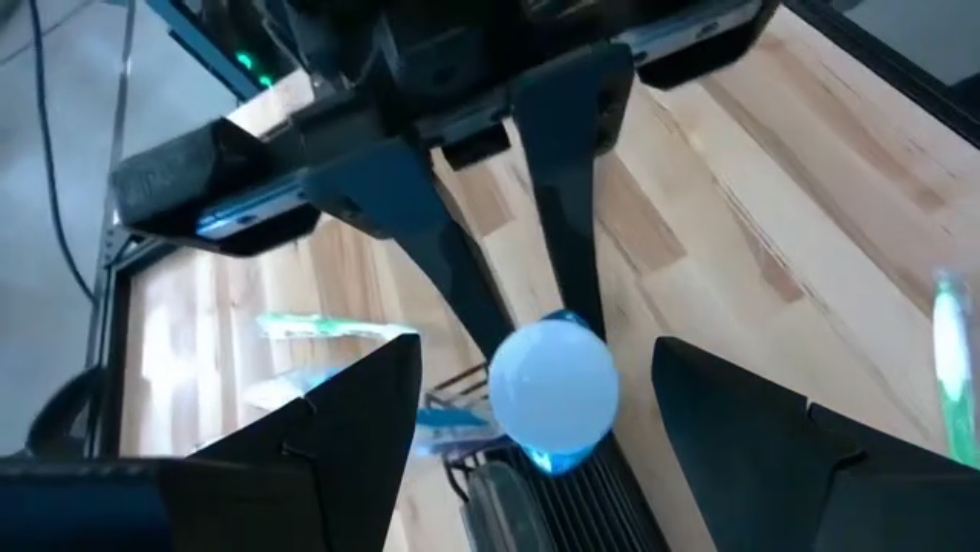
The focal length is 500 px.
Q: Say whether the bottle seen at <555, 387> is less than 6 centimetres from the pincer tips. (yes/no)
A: yes
